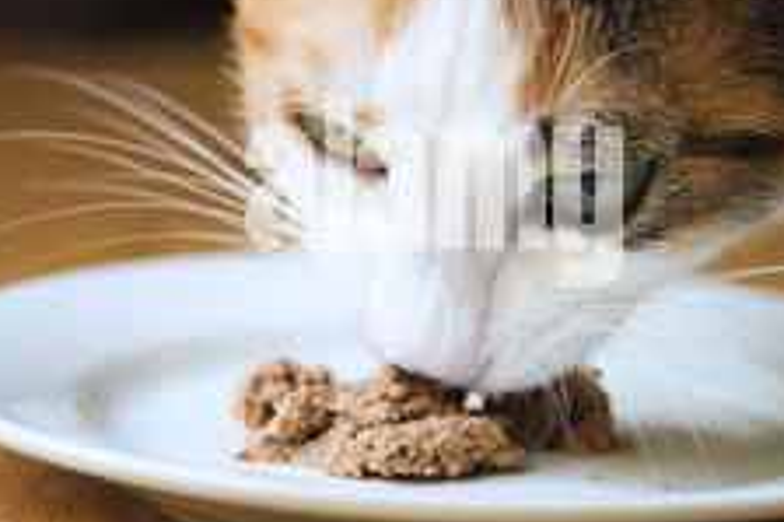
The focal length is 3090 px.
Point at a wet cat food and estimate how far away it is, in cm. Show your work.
Position in the image: (411, 425)
Endpoints: (236, 415), (610, 429)
Size in the image = √((610 - 236)² + (429 - 415)²) = 374 px
Actual size ≈ 6.2 cm
Depth = focal length · actual size / size in the image = 3090 · 6.2 / 374 = 51.2 cm
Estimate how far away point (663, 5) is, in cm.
50.9
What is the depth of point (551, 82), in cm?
49.7
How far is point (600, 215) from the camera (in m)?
0.507
